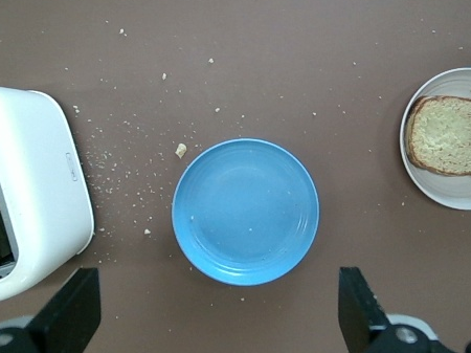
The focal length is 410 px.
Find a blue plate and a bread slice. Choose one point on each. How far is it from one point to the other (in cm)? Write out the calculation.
Blue plate: pixel (246, 206), depth ≈ 56.3 cm
Bread slice: pixel (455, 134), depth ≈ 55.9 cm
Offset in the image plane ≈ 30.7 cm
Depth offset = 56.3 − 55.9 = 0.4 cm
Distance = √(offset in the image plane² + depth offset²) = √(30.7² + 0.4²) = 30.7 cm
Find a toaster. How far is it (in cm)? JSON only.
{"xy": [2, 145], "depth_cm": 39.8}
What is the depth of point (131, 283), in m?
0.561
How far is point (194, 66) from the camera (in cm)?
56.8
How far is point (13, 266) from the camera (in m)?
0.399
